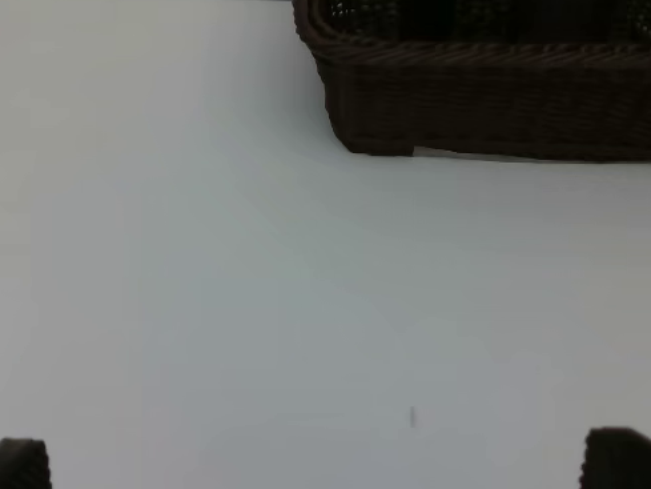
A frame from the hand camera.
- How far does the dark basket located at (627, 97) sit to either side of the jaws?
- Right 196 mm
- what's the forward distance to the dark basket located at (627, 97) from the fingertips along the tool axis
- 378 mm
